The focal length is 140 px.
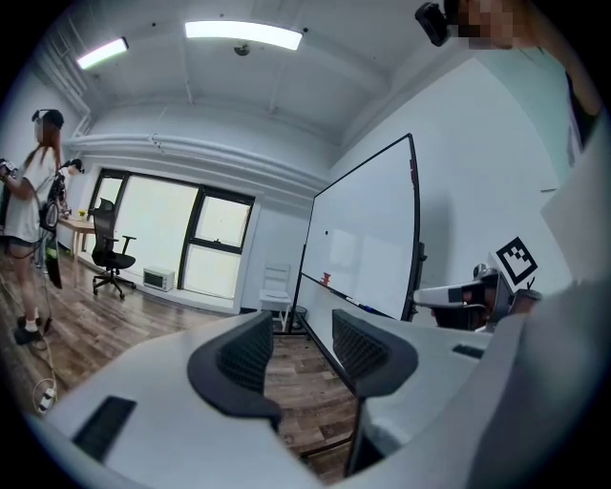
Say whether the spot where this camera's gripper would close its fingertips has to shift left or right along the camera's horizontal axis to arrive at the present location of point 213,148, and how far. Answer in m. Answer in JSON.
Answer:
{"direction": "left", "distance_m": 1.105}

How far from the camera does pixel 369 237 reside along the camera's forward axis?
76.4 centimetres

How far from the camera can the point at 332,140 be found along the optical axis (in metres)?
2.36

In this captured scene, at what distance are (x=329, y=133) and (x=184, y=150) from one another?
2445mm

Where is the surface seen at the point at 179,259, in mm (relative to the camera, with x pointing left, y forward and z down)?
(1987, 1856, 283)

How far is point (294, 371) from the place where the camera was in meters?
1.04

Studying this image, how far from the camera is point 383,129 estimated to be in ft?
3.92

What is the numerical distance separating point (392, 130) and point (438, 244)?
3.855ft

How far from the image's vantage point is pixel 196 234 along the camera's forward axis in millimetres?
1999

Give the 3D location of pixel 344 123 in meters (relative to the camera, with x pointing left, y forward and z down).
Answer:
(-0.698, 2.109, -2.097)

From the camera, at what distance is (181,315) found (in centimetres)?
137.3

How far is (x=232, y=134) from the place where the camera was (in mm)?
1796

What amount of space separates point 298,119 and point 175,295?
11.597 ft

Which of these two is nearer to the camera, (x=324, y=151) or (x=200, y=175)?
(x=200, y=175)

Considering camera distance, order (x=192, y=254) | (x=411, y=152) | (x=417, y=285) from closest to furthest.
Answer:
(x=417, y=285), (x=411, y=152), (x=192, y=254)

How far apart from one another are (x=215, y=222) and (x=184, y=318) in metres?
1.47

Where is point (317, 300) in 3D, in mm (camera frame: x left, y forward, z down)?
(-162, 1782, 761)

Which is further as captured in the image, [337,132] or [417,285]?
[337,132]

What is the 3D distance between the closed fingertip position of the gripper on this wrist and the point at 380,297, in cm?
64.0

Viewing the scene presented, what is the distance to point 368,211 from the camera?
2.655 feet

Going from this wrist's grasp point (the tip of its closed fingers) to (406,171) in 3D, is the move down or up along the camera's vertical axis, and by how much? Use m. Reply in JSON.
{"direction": "up", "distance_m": 0.397}

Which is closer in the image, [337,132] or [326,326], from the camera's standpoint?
[326,326]

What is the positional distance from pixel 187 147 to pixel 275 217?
62.53 inches

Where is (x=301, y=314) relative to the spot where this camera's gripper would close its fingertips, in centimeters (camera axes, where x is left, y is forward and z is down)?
(6.1, 183.3, 99.9)

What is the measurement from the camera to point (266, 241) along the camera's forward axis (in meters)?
2.09

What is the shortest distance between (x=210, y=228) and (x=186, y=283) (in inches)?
38.54

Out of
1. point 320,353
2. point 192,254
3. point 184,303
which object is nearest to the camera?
point 320,353
